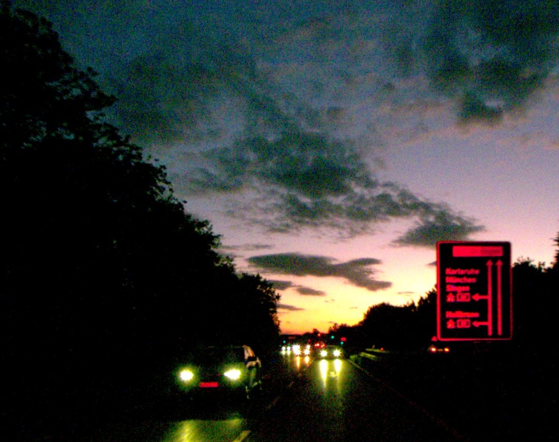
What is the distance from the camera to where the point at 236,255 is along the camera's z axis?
53255mm

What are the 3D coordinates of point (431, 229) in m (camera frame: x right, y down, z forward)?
(4.94, 0.22, 15.78)

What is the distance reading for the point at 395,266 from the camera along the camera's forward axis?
1594cm

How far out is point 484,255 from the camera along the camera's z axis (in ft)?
50.9

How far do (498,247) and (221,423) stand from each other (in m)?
10.8

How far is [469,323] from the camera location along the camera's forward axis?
1501 cm

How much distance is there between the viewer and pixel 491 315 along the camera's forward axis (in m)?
15.1

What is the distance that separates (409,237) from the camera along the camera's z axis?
1589 centimetres

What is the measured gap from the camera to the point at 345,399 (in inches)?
518

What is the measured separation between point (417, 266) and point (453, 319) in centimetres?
209

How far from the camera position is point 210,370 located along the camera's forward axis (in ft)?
43.2

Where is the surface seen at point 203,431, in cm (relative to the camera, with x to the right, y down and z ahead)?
(-155, 410, 907)

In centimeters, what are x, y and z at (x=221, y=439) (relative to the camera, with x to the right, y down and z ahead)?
(-110, 386, 817)

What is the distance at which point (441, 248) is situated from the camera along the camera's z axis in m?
15.7
